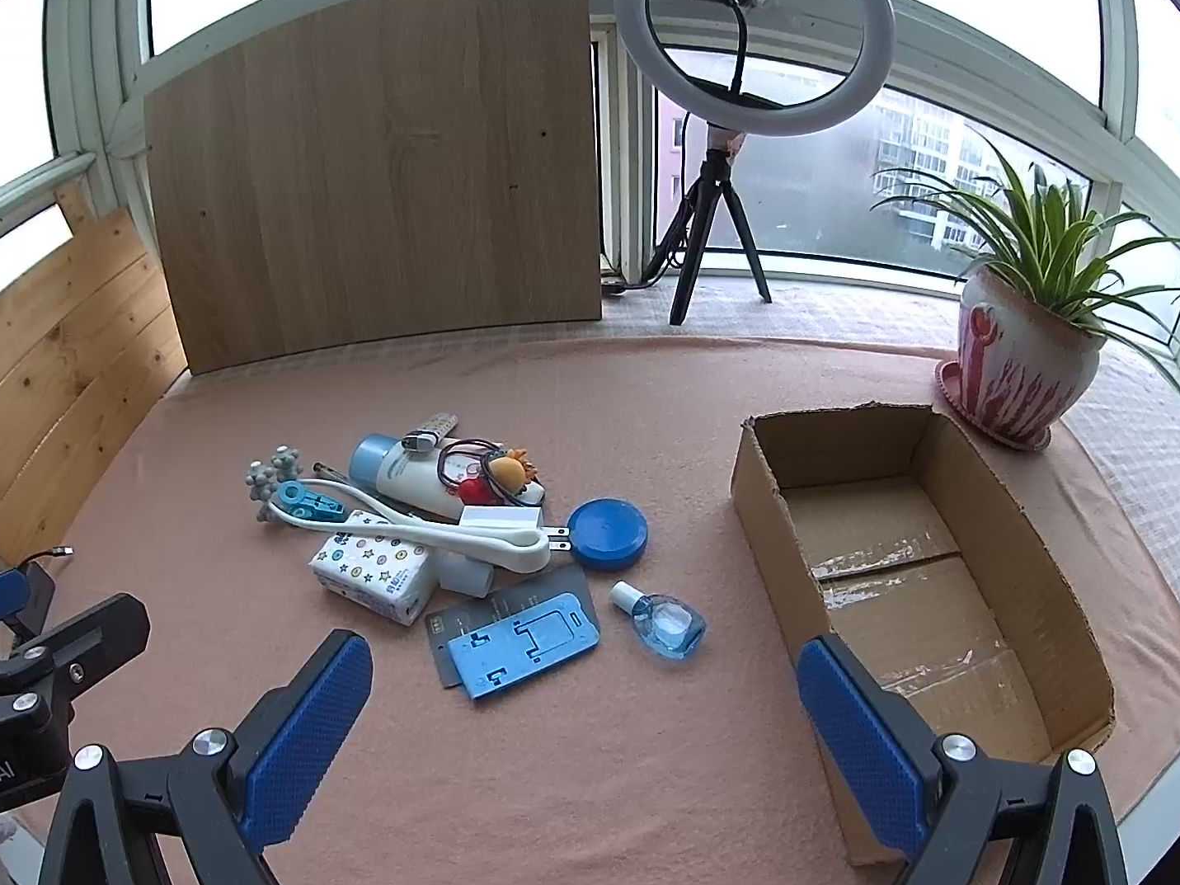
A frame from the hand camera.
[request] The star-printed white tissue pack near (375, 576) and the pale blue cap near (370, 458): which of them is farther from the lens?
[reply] the pale blue cap
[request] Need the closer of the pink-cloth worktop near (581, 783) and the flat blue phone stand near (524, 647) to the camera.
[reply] the pink-cloth worktop
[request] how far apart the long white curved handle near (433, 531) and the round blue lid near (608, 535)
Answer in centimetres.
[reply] 10.0 centimetres
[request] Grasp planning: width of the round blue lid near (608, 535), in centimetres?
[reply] 4.7 centimetres
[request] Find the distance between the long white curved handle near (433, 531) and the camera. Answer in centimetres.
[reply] 26.9 centimetres
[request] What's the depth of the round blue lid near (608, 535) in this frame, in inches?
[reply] 11.7 inches
